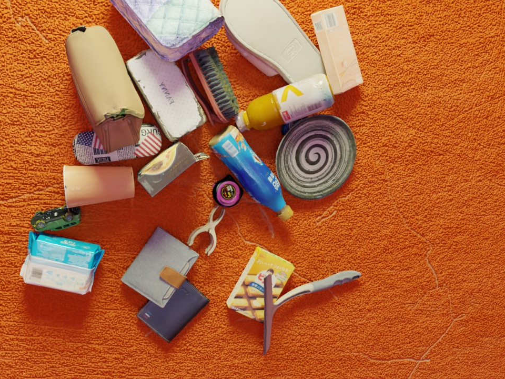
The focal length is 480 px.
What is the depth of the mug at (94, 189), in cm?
89.3
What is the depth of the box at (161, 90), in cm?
89.3
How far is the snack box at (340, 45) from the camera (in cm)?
93.7
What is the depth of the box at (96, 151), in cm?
90.4
